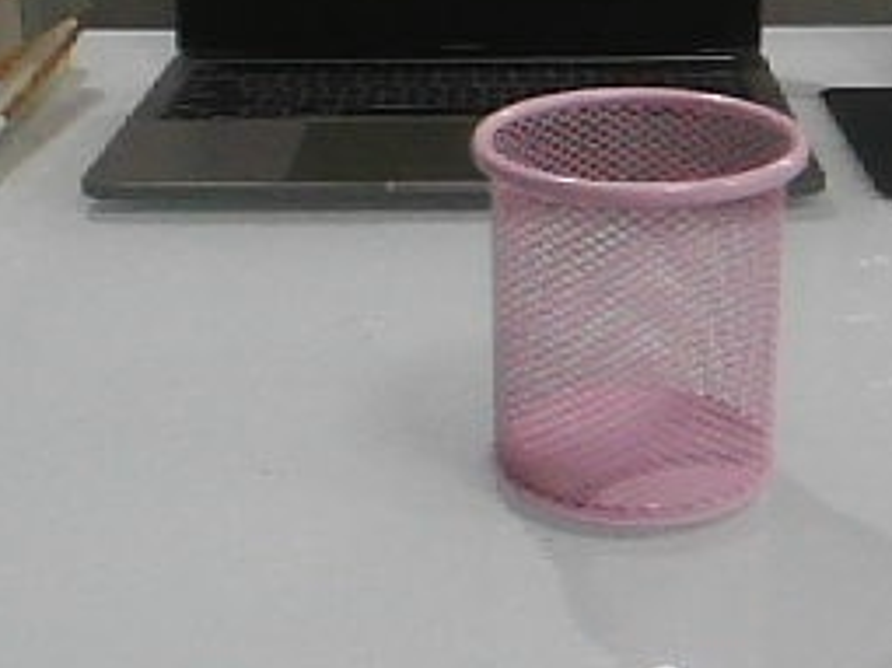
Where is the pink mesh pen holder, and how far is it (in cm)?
(638, 232), 42.7 cm
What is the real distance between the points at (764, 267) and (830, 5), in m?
0.716
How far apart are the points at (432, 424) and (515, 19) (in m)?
0.400
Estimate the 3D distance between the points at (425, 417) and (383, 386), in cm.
2.9
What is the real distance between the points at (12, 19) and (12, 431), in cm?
31.6
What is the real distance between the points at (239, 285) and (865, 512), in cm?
26.2
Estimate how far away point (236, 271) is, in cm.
64.9
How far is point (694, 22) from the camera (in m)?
0.879
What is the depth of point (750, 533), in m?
0.465
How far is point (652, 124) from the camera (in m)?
0.498
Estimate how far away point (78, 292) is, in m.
0.629
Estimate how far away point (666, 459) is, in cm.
45.3
